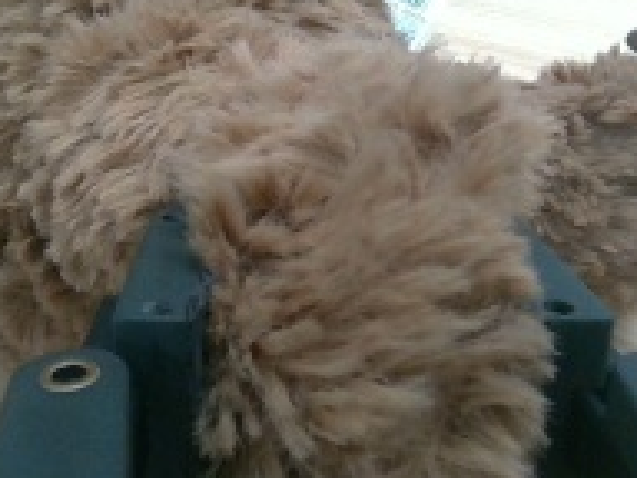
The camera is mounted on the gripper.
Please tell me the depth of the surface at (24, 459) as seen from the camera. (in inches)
Approximately 2.2 in
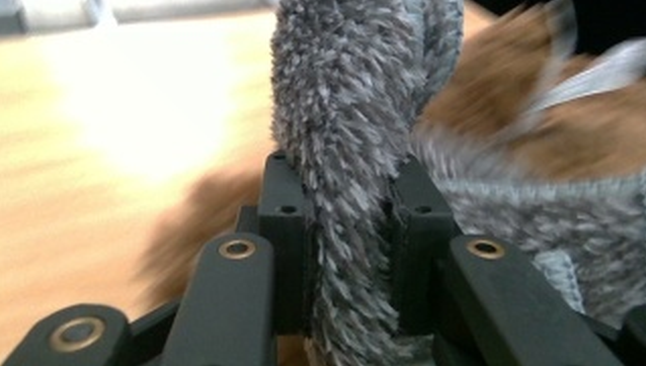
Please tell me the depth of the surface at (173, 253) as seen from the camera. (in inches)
Approximately 9.6 in
